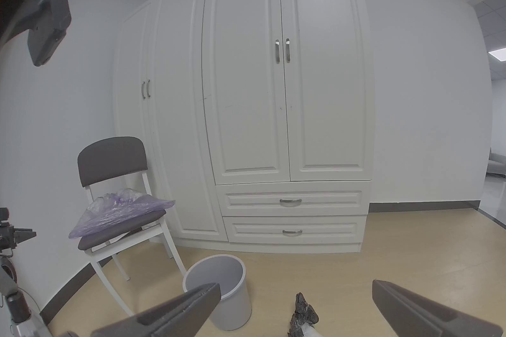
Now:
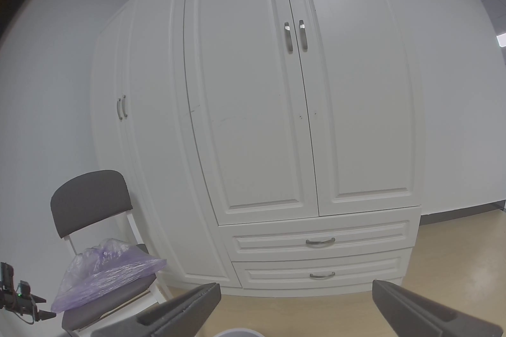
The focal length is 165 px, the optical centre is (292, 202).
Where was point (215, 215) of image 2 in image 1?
[213, 177]
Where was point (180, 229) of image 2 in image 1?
[184, 188]
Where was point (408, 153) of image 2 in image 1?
[359, 138]
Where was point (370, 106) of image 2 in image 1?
[331, 103]
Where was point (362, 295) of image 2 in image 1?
[326, 256]
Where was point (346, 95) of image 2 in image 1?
[313, 95]
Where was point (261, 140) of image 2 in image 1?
[253, 123]
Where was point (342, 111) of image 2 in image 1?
[310, 105]
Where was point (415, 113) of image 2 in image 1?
[367, 109]
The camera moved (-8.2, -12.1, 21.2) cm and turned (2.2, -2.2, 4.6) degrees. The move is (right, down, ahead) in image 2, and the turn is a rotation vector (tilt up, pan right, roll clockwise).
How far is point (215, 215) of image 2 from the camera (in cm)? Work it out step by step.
Same point in image 1: (213, 177)
Lens distortion: too large to triangulate
Depth by eye ≈ 61.6 cm
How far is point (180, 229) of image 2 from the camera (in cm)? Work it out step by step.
Same point in image 1: (184, 188)
Lens distortion: too large to triangulate
Depth by eye ≈ 65.9 cm
